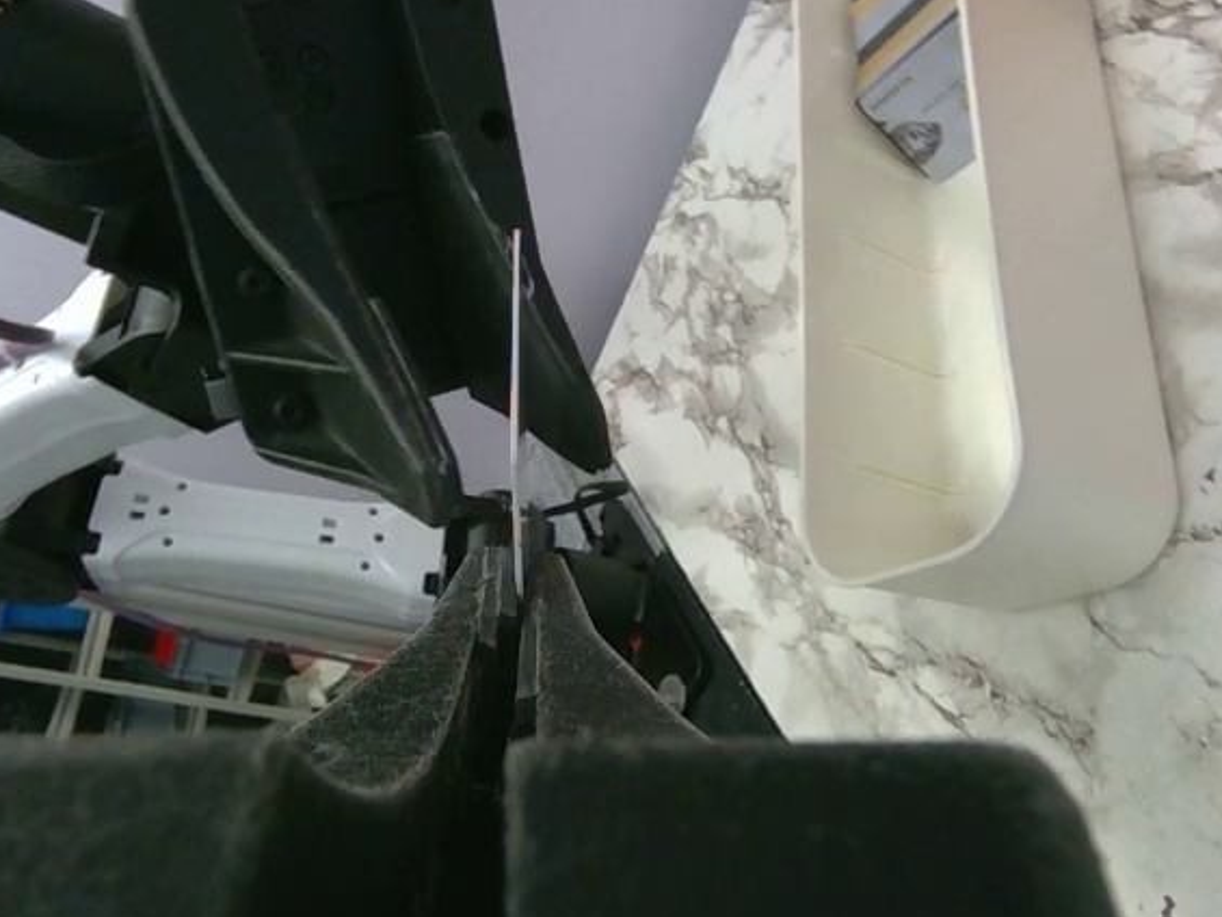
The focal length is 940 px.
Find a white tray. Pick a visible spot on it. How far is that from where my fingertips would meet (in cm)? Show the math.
Where the fingertips would meet: at (525, 567), depth ≈ 14.9 cm
White tray: at (1034, 453), depth ≈ 27.4 cm
Forward = object depth - fingertip depth = 27.4 - 14.9 = 12.5 cm
Right of the fingertips ≈ 14.5 cm
Down from the fingertips ≈ -1.7 cm
Distance = √(forward² + right² + down²) = √(12.5² + 14.5² + (-1.7)²) = 19.2 cm
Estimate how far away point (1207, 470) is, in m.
0.302
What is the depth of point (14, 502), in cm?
45.3
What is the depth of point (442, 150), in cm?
20.0
